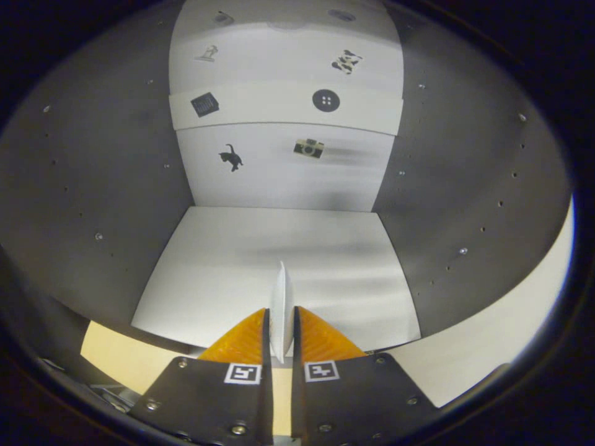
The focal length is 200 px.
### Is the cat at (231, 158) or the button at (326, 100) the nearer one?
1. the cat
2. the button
2

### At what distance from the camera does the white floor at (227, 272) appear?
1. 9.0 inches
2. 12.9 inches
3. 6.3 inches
1

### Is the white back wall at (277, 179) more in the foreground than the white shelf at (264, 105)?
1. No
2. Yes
1

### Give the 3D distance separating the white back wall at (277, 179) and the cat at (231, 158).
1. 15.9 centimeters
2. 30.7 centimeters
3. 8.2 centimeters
3

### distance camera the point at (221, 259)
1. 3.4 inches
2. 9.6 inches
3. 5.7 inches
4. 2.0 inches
2

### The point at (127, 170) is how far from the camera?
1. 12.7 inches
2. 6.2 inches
2

